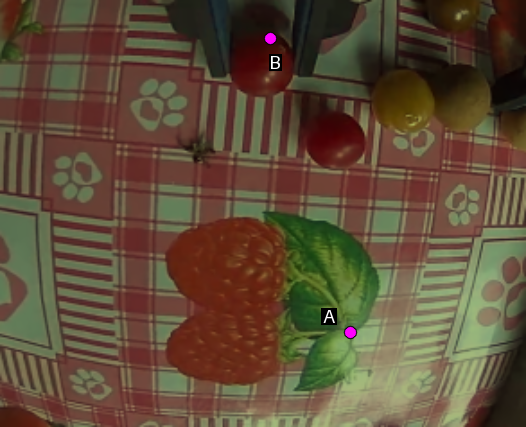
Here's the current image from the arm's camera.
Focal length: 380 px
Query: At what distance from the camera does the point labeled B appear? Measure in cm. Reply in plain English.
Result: 10.6 cm, roughly.
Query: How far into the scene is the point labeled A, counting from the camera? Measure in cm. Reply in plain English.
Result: About 15.3 cm from the camera.
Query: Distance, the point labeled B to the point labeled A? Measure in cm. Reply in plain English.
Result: About 12.0 cm apart.
